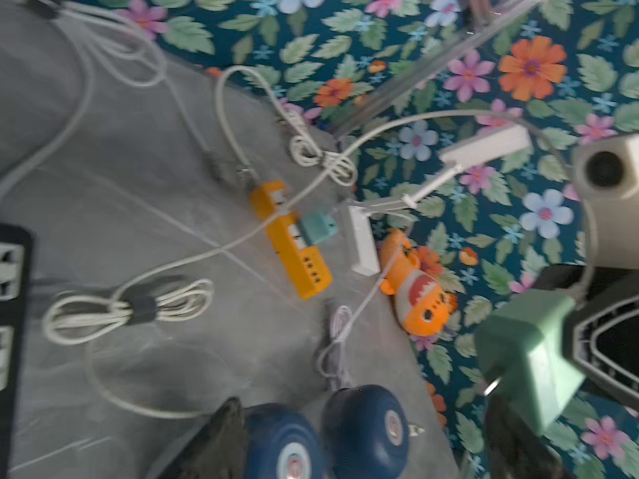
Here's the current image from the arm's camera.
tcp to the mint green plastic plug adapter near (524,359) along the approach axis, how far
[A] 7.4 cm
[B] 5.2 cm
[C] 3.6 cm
[C]
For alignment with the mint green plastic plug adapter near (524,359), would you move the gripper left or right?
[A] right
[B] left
[A]
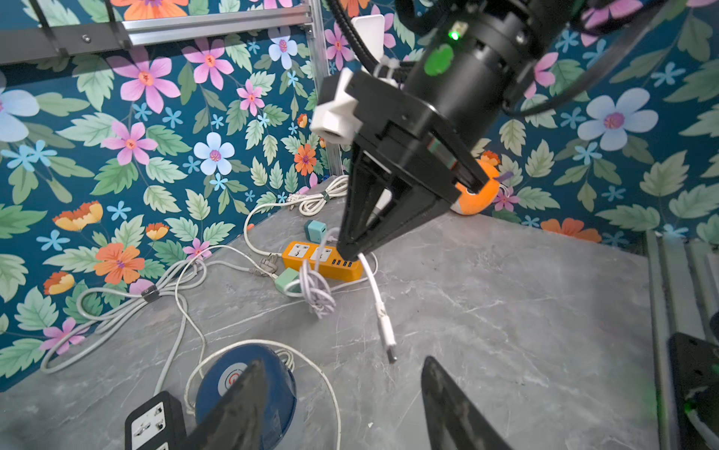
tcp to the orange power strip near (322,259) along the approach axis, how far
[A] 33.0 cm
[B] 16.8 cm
[A]
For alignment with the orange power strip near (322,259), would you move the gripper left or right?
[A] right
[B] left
[B]
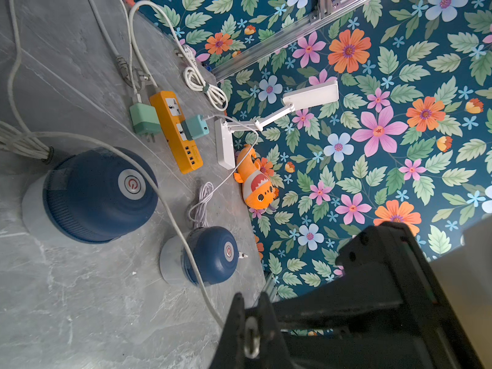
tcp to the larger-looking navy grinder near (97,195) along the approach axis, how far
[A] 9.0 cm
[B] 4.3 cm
[A]
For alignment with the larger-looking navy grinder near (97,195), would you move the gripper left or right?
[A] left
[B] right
[A]
